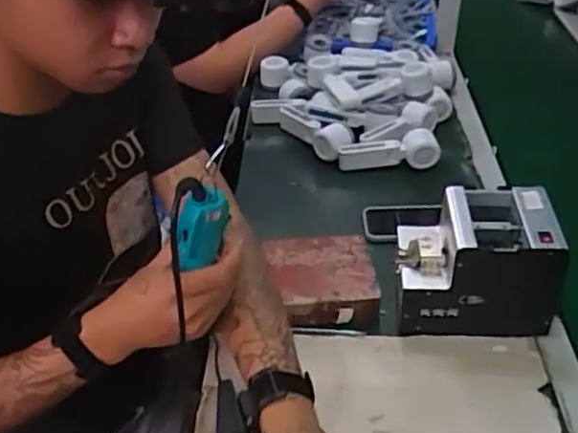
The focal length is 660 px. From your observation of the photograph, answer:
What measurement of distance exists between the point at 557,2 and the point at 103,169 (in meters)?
1.262

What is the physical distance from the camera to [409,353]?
79.1cm

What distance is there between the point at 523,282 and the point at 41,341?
0.519 meters

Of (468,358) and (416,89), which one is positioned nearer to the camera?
(468,358)

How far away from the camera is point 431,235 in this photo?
80.6 centimetres

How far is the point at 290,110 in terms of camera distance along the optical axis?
116.0 cm

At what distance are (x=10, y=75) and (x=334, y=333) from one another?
0.469 meters

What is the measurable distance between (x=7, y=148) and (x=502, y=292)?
555 mm

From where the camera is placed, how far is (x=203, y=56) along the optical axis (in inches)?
49.58

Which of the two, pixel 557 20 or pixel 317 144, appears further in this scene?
pixel 557 20

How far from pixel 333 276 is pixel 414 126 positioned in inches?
15.14

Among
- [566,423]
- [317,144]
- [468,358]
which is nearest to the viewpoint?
[566,423]

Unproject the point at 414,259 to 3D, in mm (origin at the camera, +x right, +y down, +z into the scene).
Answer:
(153, 52, 800)

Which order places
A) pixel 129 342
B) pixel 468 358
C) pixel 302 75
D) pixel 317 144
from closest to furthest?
1. pixel 129 342
2. pixel 468 358
3. pixel 317 144
4. pixel 302 75

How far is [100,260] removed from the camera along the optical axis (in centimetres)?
67.7

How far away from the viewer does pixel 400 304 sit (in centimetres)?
79.1

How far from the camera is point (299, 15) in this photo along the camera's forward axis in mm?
1342

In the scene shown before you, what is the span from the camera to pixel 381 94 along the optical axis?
45.25 inches

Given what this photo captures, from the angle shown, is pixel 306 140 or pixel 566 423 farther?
pixel 306 140

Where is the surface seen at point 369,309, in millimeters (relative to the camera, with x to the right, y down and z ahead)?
(101, 116, 820)

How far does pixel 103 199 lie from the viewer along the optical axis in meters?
0.710

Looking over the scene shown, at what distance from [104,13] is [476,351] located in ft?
1.834

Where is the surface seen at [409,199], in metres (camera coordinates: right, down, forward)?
(0.188, -0.027, 1.033)
